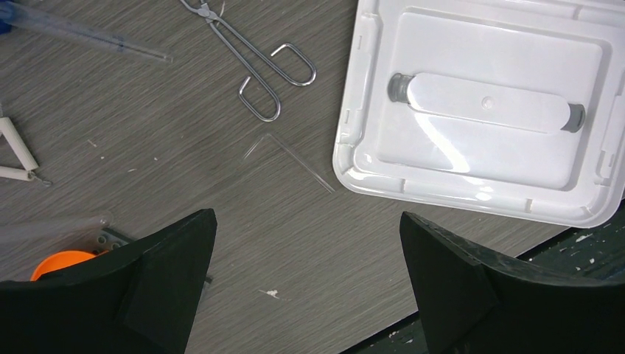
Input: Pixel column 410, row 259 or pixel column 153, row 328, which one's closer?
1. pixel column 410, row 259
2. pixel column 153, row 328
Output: 2
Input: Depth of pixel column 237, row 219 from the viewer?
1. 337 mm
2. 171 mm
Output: 1
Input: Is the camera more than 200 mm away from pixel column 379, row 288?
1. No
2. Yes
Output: 2
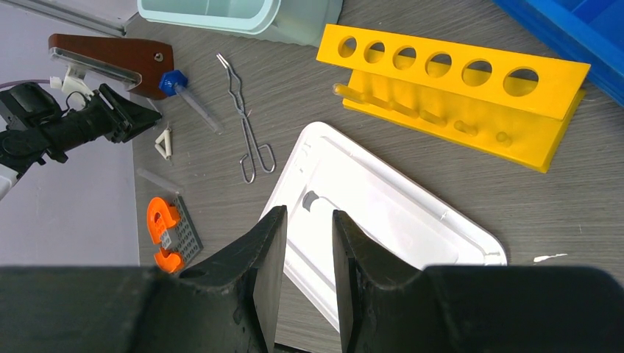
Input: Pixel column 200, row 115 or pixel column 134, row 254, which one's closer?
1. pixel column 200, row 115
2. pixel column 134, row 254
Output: 1
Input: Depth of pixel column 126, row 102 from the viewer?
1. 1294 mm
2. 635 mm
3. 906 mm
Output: 2
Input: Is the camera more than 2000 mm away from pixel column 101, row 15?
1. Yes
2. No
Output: 2
